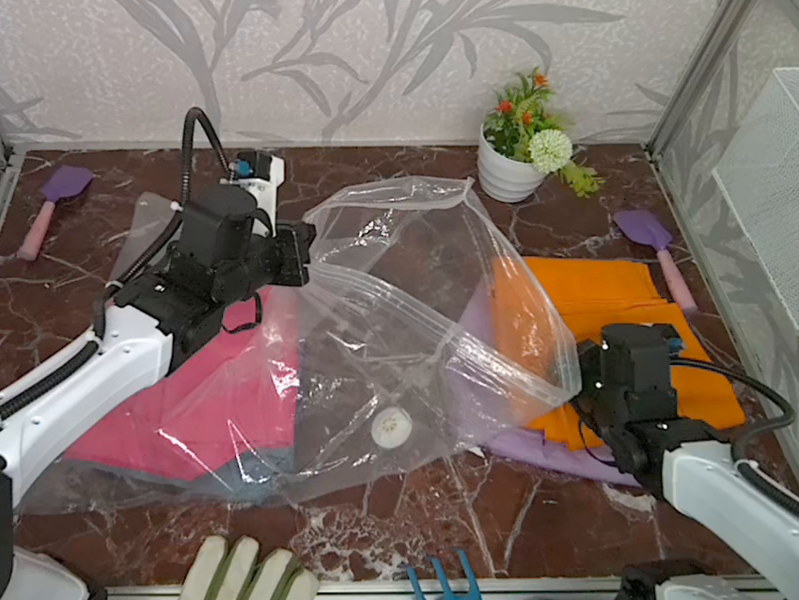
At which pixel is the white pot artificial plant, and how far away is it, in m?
(522, 142), 1.041 m
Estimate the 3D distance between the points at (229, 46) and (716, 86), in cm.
79.1
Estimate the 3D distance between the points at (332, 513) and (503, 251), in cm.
38.0
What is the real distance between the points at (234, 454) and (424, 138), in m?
0.693
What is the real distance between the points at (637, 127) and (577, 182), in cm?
29.1
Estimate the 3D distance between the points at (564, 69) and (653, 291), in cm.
39.5
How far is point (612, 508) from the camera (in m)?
0.847
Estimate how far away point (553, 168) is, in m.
1.027
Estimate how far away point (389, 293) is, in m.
0.803
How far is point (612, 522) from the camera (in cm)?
84.0
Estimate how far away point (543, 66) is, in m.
1.158
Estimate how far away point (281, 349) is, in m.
0.893
